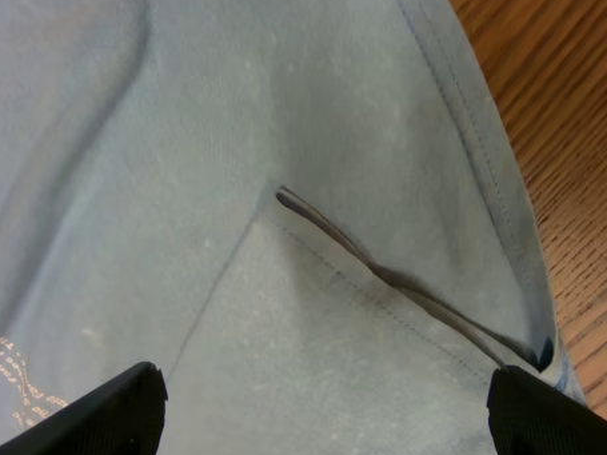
Could you estimate how far the surface at (518, 258) is from the camera? (Unit: millimetres) Format: JSON
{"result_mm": 165}

Tell me: the surface at (366, 216) or the surface at (231, 319), which is nearer the camera? Format: JSON
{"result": "surface at (366, 216)"}

Report the depth value at the surface at (268, 251). (Unit: millimetres) Format: JSON
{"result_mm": 182}

What's the depth of the surface at (415, 320) in this frame? (Unit: millimetres) Format: JSON
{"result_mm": 181}

Looking at this photo, what's the depth of the surface at (479, 440)? (Unit: millimetres) Format: JSON
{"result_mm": 196}

For this image, is the surface at (16, 167) less than 340 mm away from the camera? Format: JSON
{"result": true}

